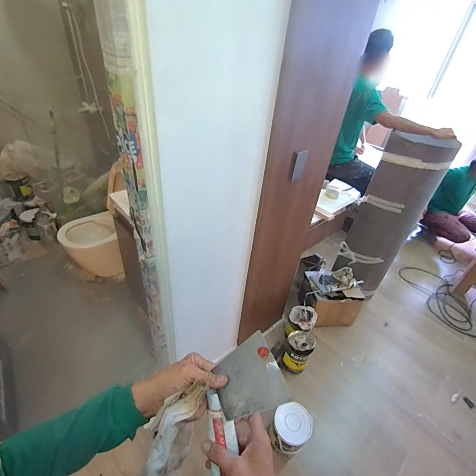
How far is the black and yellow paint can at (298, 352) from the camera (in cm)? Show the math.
Edge pixels: (307, 331), (288, 371)
Real span ≈ 26.0 cm
Span in pixels = √((307 - 288)² + (371 - 331)²) = 44 px
Focal length ≈ 270 px
Distance from the camera = focal length × real span / span in pixels = 270 × 26.0 / 44 = 159.5 cm
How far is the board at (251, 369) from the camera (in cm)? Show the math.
Edge pixels: (243, 341), (276, 408)
Real span ≈ 11.0 cm
Span in pixels = √((276 - 243)² + (408 - 341)²) = 75 px
Distance from the camera = focal length × real span / span in pixels = 270 × 11.0 / 75 = 39.6 cm
